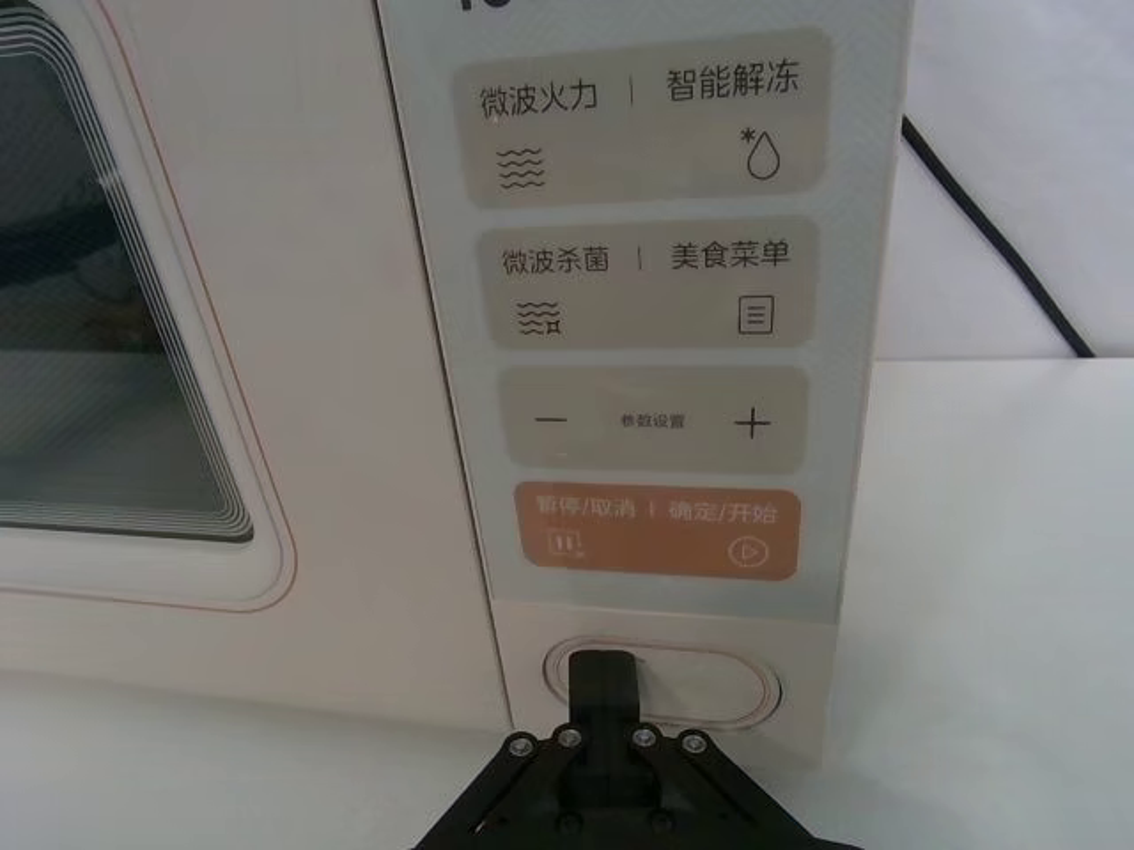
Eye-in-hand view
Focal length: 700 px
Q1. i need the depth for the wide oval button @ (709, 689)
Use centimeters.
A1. Roughly 16.4 cm.

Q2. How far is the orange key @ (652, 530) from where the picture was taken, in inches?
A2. Estimated at 5.7 in.

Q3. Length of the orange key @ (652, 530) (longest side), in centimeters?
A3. Maybe 5.8 cm.

